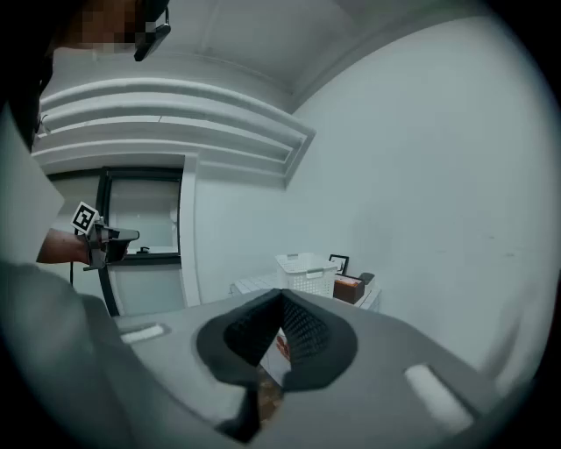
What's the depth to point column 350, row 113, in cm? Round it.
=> approximately 79 cm
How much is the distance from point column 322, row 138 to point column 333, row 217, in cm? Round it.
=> approximately 73 cm
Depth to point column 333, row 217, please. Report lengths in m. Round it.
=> approximately 1.00 m
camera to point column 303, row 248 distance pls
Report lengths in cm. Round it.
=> approximately 129 cm
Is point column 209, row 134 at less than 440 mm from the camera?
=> no
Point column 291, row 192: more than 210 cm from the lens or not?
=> no
